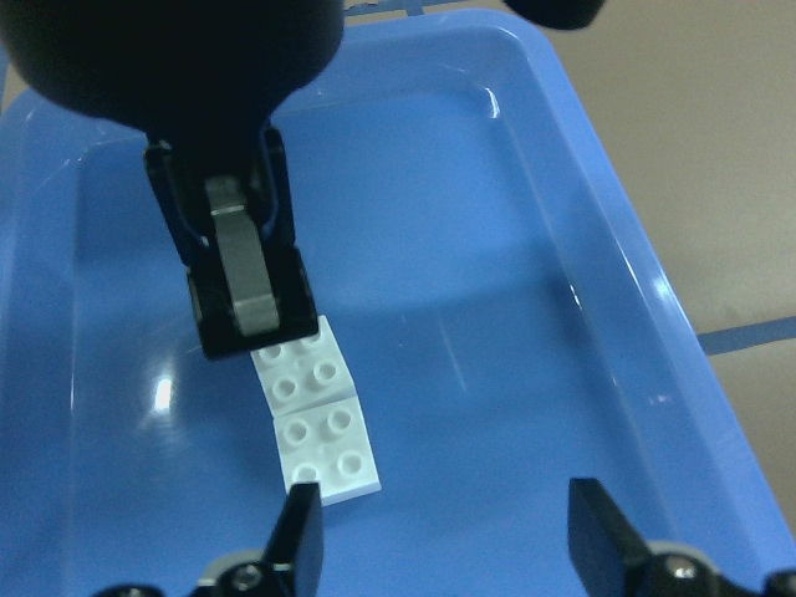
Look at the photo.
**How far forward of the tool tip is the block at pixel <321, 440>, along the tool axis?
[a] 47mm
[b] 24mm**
a

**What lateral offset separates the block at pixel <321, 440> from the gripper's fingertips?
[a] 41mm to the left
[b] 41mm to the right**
a

